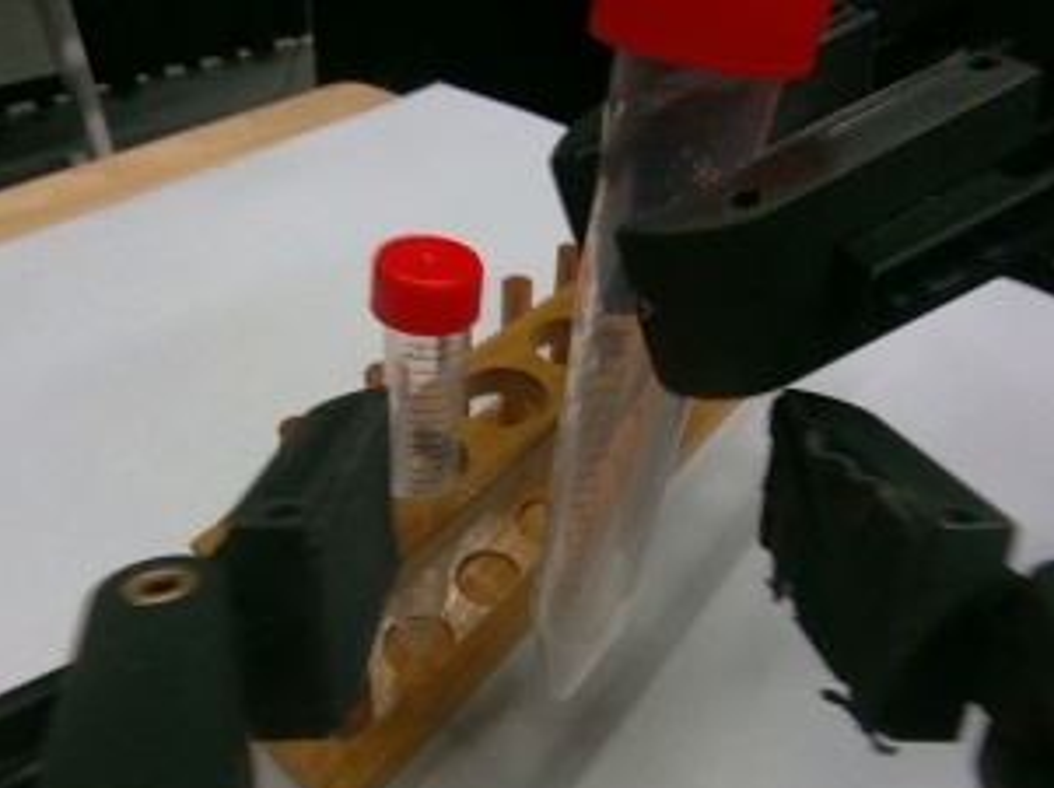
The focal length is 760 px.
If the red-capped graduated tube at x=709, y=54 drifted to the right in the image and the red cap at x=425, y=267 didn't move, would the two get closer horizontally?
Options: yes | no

no

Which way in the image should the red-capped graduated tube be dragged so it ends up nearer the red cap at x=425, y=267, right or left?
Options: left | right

left

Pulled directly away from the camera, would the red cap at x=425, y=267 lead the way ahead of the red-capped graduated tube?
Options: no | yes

yes

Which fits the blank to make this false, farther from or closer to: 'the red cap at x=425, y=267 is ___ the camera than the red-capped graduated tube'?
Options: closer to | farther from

closer to

